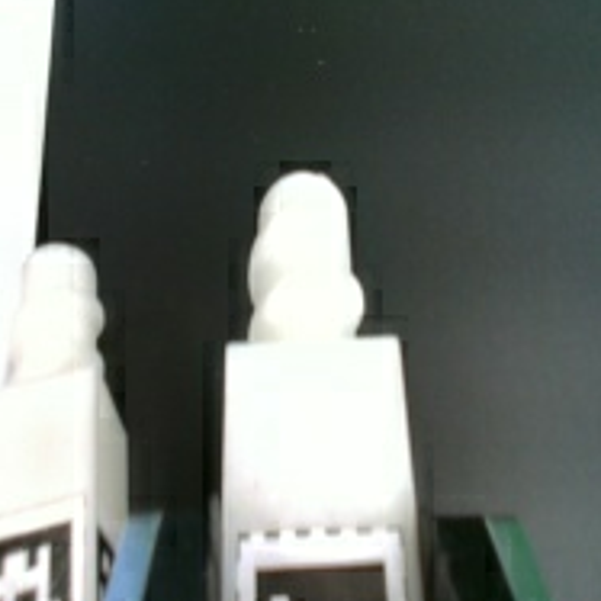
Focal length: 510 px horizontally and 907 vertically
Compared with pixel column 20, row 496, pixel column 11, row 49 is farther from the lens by 3.0 inches.
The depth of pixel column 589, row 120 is 7.5 inches.
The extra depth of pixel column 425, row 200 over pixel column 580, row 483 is 1.0 inches.
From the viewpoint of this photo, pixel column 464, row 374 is 6.3 inches away.
